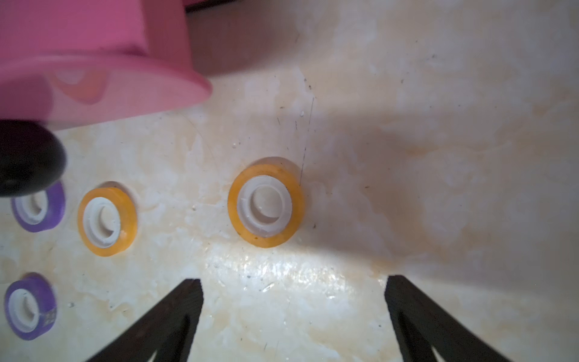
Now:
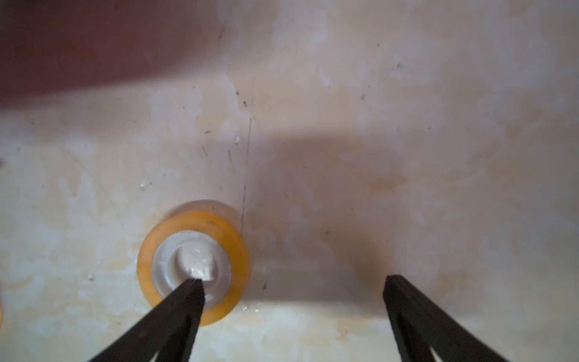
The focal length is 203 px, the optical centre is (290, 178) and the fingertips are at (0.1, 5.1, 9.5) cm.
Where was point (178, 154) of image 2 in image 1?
[260, 123]
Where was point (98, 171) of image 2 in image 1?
[207, 134]
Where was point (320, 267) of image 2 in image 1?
[360, 215]
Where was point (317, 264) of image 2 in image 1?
[357, 212]
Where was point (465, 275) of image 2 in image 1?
[489, 232]
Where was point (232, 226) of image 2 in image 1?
[294, 176]
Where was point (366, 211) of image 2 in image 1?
[401, 171]
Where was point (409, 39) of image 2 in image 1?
[443, 35]
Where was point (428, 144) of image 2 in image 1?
[458, 119]
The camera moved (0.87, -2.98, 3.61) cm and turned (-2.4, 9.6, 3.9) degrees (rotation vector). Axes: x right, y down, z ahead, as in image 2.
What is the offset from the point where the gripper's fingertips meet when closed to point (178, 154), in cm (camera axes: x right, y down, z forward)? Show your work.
In image 1: (260, 123)
Lens distortion: small
Without the rotation = (260, 123) rotated by (2.4, -9.6, -3.9) degrees = (219, 115)
Parallax in x = 219 - 178 = 41 px
Pixels from centre = 219 - 290 = -71 px
Depth = (focal length * move right - pixels from centre * move ahead) / parallax = (203 * 0.87 - (-71) * 3.61) / 41 = (176.61 - (-256.31)) / 41 = 432.92 / 41 = 10.6 cm
Right of the camera = (x - centre x) * depth / focal length = (178 - 290) * 10.6 / 203 = -5.8 cm
Down from the camera = (y - centre y) * depth / focal length = (154 - 178) * 10.6 / 203 = -1.3 cm
Offset = (right, down, depth) - fingertips = (-5.8, -1.3, 10.6) - (0.1, 5.1, 9.5) = (-5.9, -6.4, 1.1) cm
Between the fingers? no
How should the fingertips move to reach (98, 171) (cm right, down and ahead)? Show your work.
In image 1: (207, 134)
Lens distortion: small
Without the rotation = (207, 134) rotated by (2.4, -9.6, -3.9) degrees = (159, 128)
Parallax in x = 159 - 98 = 61 px
Pixels from centre = 159 - 290 = -131 px
Depth = (focal length * move right - pixels from centre * move ahead) / parallax = (203 * 0.87 - (-131) * 3.61) / 61 = (176.61 - (-472.91)) / 61 = 649.52 / 61 = 10.6 cm
Right of the camera = (x - centre x) * depth / focal length = (98 - 290) * 10.6 / 203 = -10.0 cm
Down from the camera = (y - centre y) * depth / focal length = (171 - 178) * 10.6 / 203 = -0.4 cm
Offset = (right, down, depth) - fingertips = (-10.0, -0.4, 10.6) - (0.1, 5.1, 9.5) = (-10.1, -5.5, 1.1) cm
Between the fingers? no
